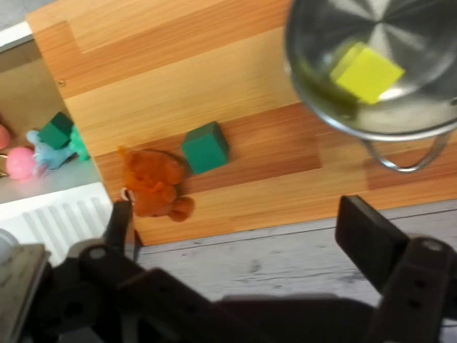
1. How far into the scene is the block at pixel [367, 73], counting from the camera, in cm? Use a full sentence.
The block at pixel [367, 73] is at a depth of 24.2 cm.
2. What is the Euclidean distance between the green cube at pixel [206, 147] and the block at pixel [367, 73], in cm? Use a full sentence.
The 3D distance between the green cube at pixel [206, 147] and the block at pixel [367, 73] comes to 12.1 cm.
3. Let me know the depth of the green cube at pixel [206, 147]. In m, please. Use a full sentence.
The z-distance from the camera to the green cube at pixel [206, 147] is 0.296 m.
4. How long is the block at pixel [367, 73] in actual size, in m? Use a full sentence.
A ruler laid along the block at pixel [367, 73] would read about 0.041 m.
